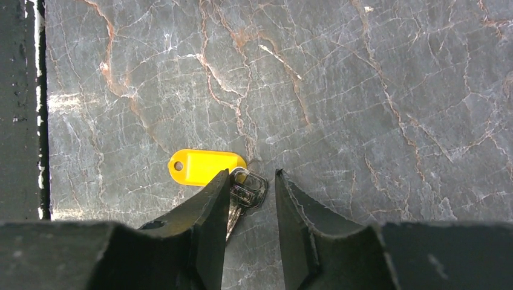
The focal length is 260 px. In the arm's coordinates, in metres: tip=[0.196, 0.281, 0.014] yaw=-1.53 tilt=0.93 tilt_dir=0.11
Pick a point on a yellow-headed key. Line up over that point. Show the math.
Yellow-headed key: at (206, 166)
Where the gripper would land: (253, 174)
Offset right in the picture ≈ -0.029 m
Offset up in the picture ≈ 0.005 m
Picture right, in the arm's axes = (cos(yaw), sin(yaw)) = (cos(-1.53), sin(-1.53)) = (0.041, -0.999)
Picture up, in the arm's axes = (-sin(yaw), cos(yaw)) = (0.999, 0.041)
Move = offset right × picture right + offset up × picture up = -0.029 × (0.041, -0.999) + 0.005 × (0.999, 0.041) = (0.004, 0.029) m
Target = tip + move = (0.196, 0.281) + (0.004, 0.029) = (0.200, 0.310) m
Length of the move = √(0.004² + 0.029²) = 0.029 m
Lined up to begin with (within 0.02 m)? 0.029 ≥ 0.02, so no
